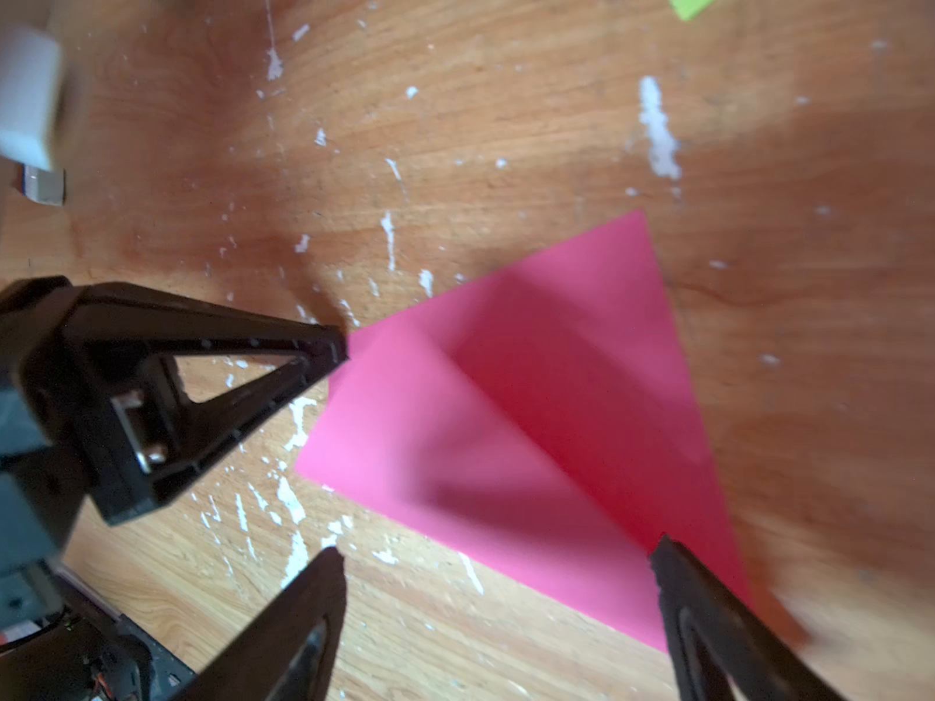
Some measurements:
Along the gripper's pointing direction, the paper at pixel (x=511, y=427) lies ahead of the fingertips by 5 centimetres.
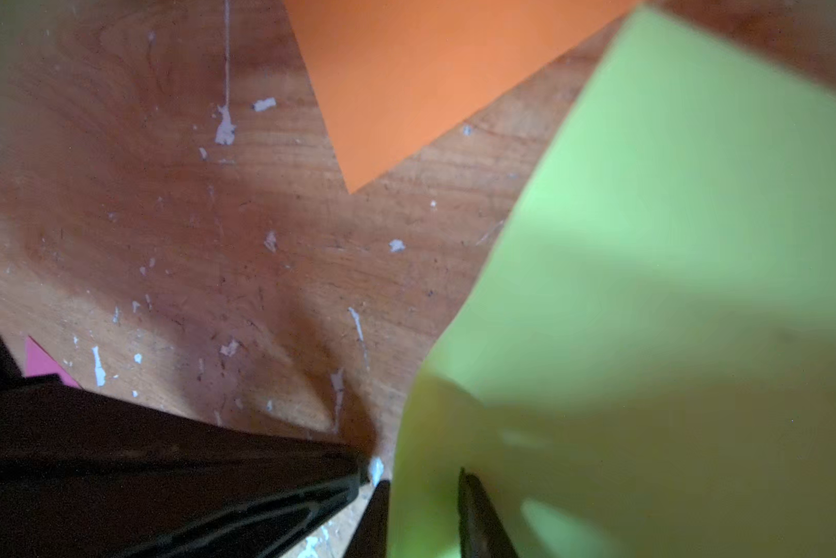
Along the gripper's pointing direction, the pink paper at pixel (x=42, y=361) lies ahead of the fingertips by 11 centimetres.
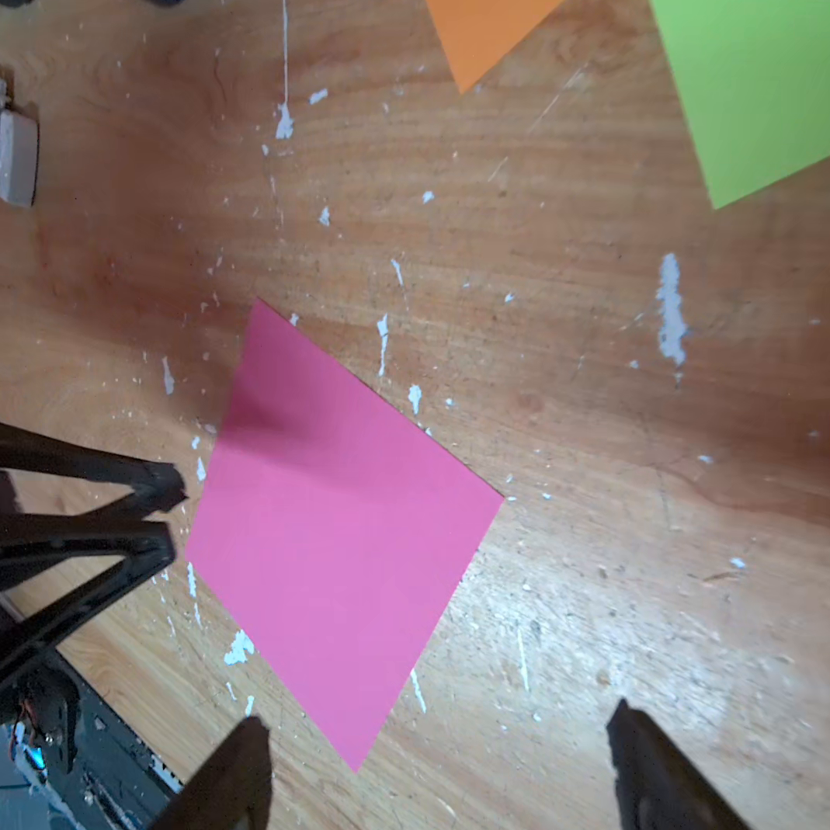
Along the gripper's pointing direction, the orange paper at pixel (x=486, y=20) lies ahead of the fingertips by 14 centimetres.
